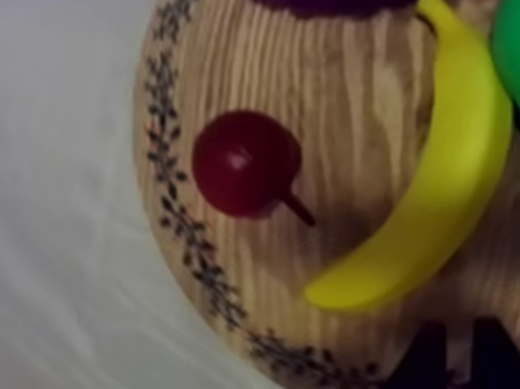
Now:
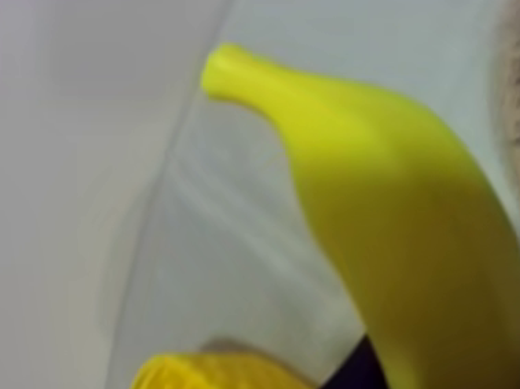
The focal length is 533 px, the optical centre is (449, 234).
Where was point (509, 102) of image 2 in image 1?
[152, 176]
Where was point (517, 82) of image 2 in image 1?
[151, 159]
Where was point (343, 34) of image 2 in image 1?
[28, 127]
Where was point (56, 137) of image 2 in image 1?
out of view
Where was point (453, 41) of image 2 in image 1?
[106, 119]
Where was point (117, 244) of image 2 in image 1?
out of view
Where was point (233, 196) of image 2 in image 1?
out of view
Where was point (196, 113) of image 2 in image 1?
out of view
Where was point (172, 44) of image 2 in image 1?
out of view
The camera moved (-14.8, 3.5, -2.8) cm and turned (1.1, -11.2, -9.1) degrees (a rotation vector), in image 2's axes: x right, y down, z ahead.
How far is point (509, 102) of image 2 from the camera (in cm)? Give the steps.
Match in image 1: (152, 176)
Lens distortion: too large to triangulate
Estimated depth ≈ 32.3 cm
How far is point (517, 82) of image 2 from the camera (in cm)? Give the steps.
Match in image 1: (151, 159)
Lens distortion: too large to triangulate
Estimated depth ≈ 32.0 cm
